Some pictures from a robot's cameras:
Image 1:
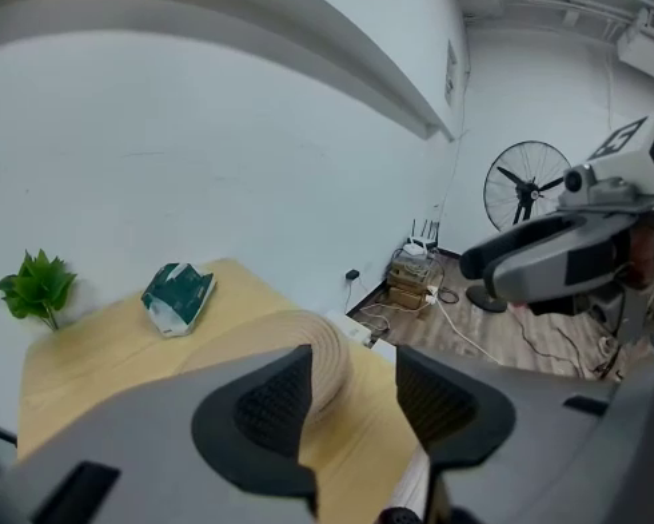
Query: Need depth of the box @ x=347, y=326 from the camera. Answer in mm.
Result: 1028 millimetres.
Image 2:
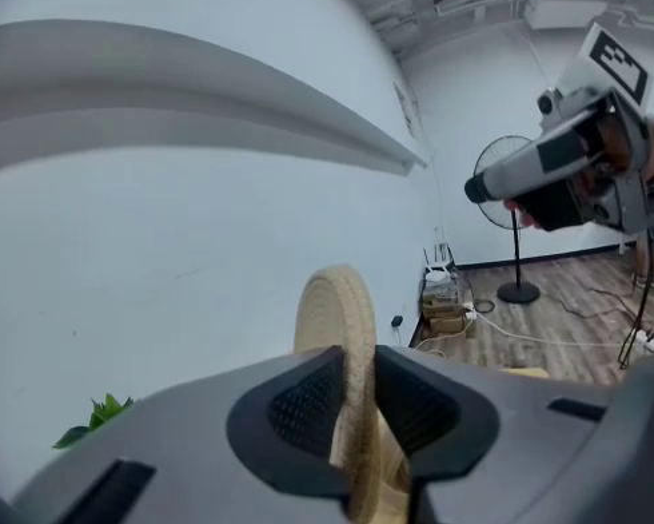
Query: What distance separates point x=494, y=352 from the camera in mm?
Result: 1037 millimetres.
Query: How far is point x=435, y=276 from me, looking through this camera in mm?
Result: 1650 millimetres.
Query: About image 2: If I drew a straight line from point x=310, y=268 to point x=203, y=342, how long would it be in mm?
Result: 380 millimetres.
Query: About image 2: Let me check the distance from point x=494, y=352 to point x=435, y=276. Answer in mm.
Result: 810 millimetres.
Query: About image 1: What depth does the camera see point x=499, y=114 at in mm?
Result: 1383 millimetres.
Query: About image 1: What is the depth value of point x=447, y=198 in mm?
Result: 2067 millimetres.
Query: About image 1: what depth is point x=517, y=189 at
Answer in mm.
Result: 1064 millimetres.
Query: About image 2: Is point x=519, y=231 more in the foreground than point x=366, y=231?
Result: No.
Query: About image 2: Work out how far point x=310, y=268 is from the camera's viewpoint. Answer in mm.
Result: 675 millimetres.
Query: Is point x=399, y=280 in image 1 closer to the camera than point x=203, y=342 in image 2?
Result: No.
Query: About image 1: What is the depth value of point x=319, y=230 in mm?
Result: 878 millimetres.
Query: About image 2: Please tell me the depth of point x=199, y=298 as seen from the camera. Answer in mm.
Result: 408 millimetres.
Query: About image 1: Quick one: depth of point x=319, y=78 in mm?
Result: 563 millimetres.
